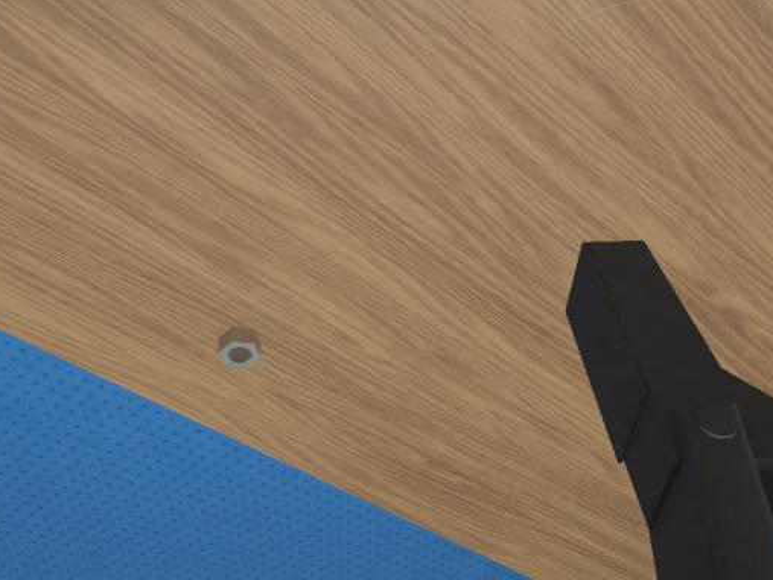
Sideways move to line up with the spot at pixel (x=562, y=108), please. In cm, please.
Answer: right 16.0
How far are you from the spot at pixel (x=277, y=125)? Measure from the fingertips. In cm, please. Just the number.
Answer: 34.5
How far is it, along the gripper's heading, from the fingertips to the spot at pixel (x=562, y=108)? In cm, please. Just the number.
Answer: 31.0
